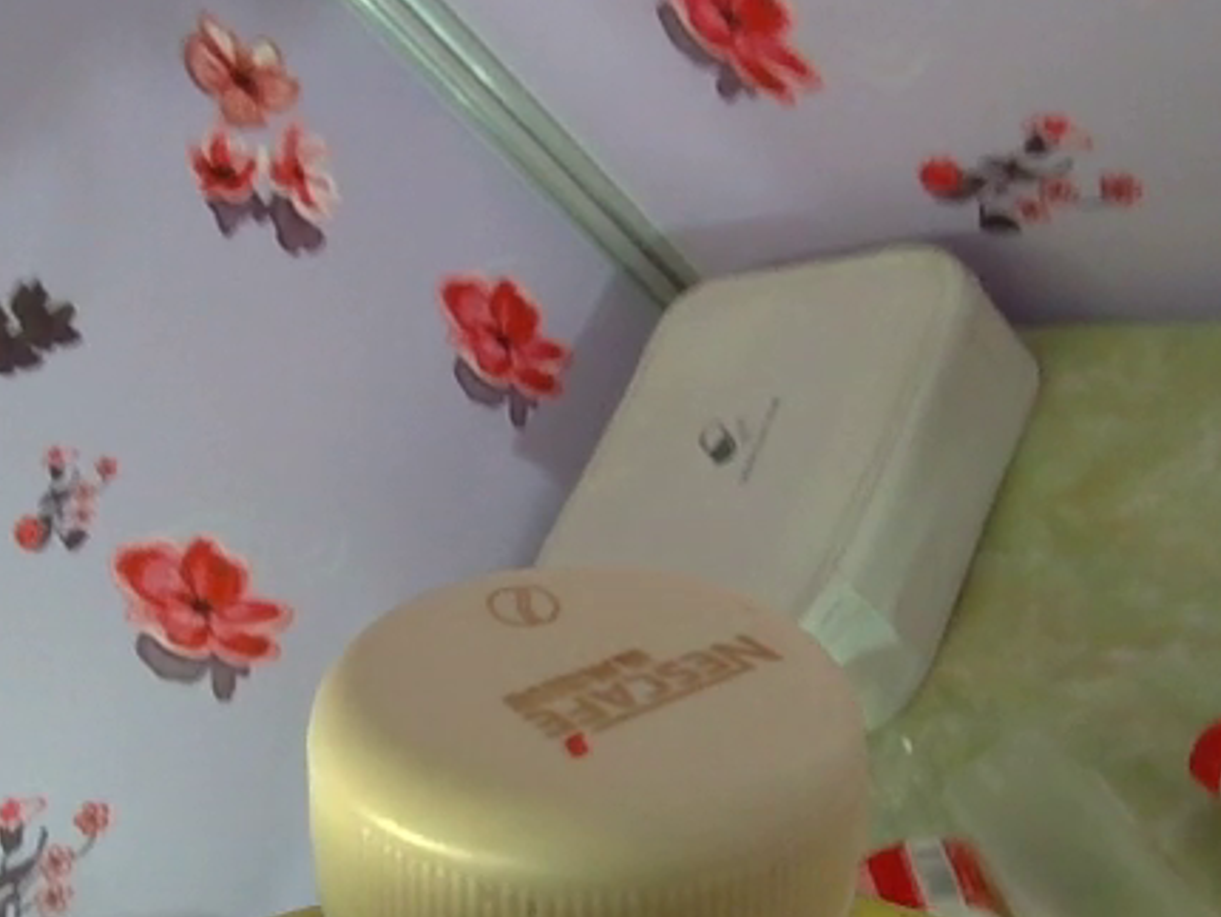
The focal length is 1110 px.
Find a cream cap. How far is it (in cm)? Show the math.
Position in the image: (589, 787)
Endpoints: (313, 843), (864, 843)
Size in the image = 864 - 313 = 551 px
True size ~ 3.5 cm
Depth = focal length * true size / size in the image = 1110 * 3.5 / 551 = 7.1 cm
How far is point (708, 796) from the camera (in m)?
0.064
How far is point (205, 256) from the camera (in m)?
0.665
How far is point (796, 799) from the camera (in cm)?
6.6
